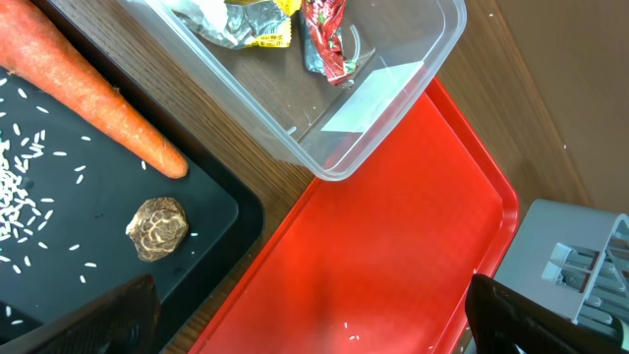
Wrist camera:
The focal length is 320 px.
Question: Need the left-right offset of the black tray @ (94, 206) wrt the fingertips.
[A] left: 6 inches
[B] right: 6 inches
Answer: A

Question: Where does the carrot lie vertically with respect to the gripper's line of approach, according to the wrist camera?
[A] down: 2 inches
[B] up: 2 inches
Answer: B

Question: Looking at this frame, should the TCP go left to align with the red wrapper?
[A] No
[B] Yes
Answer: A

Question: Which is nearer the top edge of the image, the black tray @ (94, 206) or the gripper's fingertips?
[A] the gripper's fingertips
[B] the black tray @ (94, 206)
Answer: B

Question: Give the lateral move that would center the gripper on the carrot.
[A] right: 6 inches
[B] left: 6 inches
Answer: B

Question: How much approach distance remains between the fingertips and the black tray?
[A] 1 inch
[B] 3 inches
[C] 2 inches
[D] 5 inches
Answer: D

